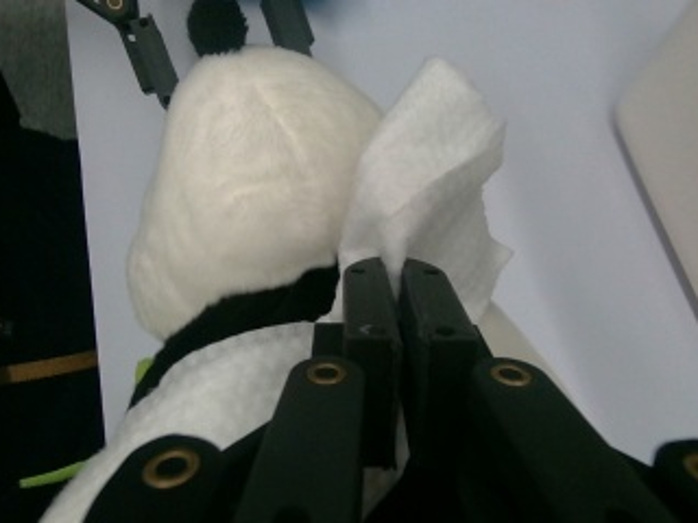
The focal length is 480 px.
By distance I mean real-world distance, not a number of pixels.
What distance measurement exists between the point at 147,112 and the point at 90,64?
0.188 ft

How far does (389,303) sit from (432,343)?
17 millimetres

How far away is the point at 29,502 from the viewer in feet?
0.974

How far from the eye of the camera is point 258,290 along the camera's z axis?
16.2 cm

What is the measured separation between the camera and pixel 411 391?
81 mm

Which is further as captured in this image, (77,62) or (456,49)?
(456,49)

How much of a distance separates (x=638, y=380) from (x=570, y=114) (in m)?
0.180

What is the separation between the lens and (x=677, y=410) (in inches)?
9.68

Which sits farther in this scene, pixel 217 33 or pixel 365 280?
pixel 217 33

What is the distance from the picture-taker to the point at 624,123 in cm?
30.4

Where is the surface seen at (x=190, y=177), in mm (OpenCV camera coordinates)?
(-55, -29, 163)

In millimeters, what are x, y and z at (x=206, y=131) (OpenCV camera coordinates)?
(-50, -45, 163)

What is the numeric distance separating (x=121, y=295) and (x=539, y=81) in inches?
12.06

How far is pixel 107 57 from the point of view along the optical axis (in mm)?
312

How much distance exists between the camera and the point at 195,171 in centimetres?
16.2

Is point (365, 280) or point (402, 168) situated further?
point (402, 168)

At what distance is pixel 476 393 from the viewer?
0.067 m

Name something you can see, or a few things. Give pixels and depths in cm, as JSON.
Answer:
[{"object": "white wipe", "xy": [430, 197], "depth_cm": 12.6}]
